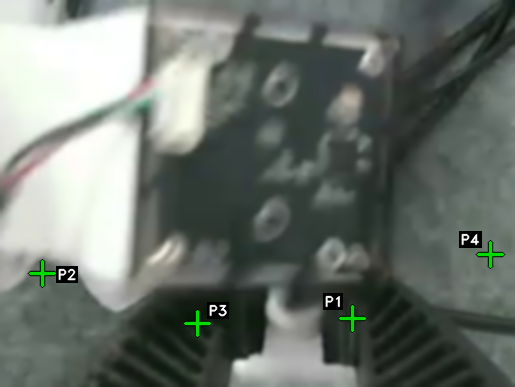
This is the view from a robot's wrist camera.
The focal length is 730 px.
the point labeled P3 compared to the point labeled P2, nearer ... the point labeled P3
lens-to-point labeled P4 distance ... 24 centimeters
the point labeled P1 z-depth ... 12 centimeters
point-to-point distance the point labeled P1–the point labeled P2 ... 14 centimeters
